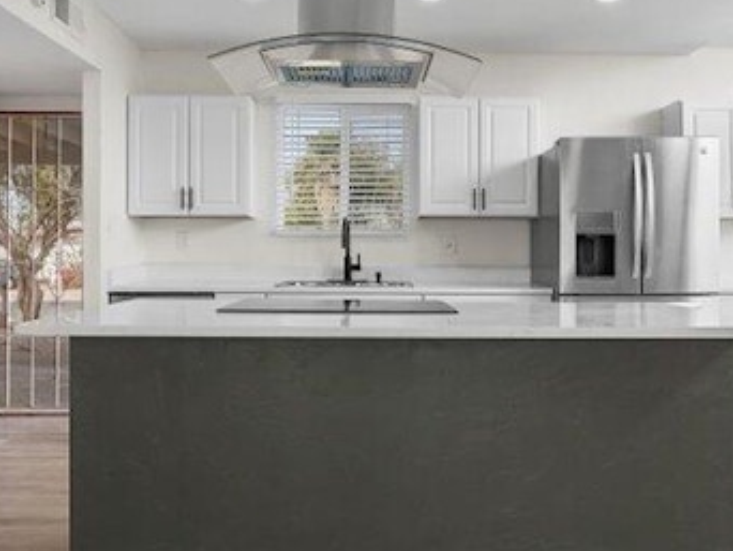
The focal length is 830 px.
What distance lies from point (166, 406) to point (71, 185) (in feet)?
12.5

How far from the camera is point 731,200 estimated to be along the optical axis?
5.13 metres

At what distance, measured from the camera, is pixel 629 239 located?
15.5 feet

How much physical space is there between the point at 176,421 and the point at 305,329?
583 mm

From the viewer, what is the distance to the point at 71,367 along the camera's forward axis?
8.66ft

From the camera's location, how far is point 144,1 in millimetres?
4432

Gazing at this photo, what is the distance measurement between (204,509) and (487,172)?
319 cm

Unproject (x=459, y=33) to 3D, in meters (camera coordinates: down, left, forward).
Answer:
(-1.49, -0.57, 5.01)

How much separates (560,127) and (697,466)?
11.0ft

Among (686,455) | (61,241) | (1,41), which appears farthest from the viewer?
(61,241)

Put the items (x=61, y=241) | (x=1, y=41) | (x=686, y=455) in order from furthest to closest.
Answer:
(x=61, y=241) → (x=1, y=41) → (x=686, y=455)

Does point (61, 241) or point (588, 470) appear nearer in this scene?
point (588, 470)

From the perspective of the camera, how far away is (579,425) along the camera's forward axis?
2.57 m

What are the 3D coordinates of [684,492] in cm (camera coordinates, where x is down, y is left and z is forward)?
(67, -99, 257)

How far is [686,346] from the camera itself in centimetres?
255

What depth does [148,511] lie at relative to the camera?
8.58ft

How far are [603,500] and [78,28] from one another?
11.3 feet

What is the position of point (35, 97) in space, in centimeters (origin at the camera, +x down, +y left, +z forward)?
(-117, 216, 545)

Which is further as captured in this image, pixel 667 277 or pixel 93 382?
pixel 667 277

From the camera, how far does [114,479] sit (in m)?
2.62

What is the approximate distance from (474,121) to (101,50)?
2257 millimetres

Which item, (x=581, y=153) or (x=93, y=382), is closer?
(x=93, y=382)

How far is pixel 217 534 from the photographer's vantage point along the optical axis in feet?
8.56
